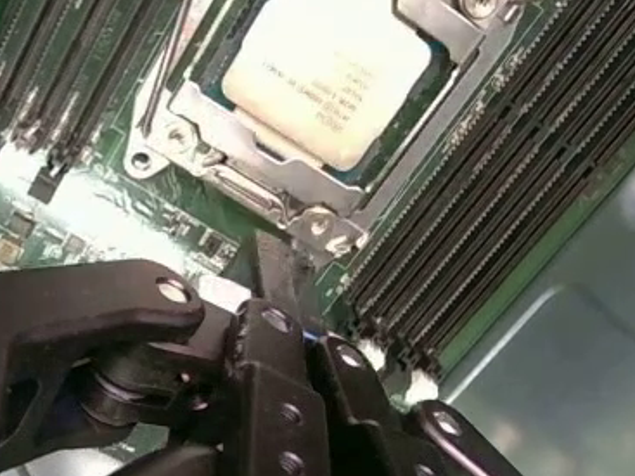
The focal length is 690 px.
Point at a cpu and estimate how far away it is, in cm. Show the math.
Pixel: (327, 64)
Edge pixels: (259, 12), (398, 106)
Apparent size = √((398 − 259)² + (106 − 12)²) = 168 px
Real size ≈ 4.4 cm
Depth = focal length × real size ÷ apparent size = 690 × 4.4 ÷ 168 = 18.1 cm
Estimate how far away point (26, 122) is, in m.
0.186
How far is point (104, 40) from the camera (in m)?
0.179
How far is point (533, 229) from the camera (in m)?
0.202
